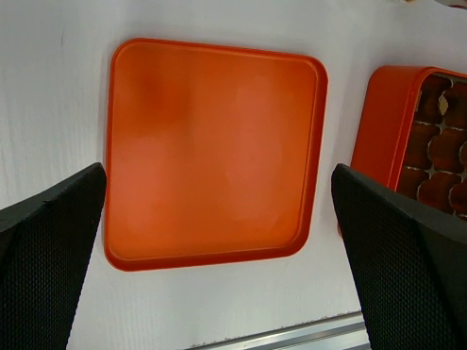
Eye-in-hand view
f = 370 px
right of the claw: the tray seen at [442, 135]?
yes
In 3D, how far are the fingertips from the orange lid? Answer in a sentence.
It measures 162 mm.
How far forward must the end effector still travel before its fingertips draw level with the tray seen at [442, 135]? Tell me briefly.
129 mm in the pointing direction.
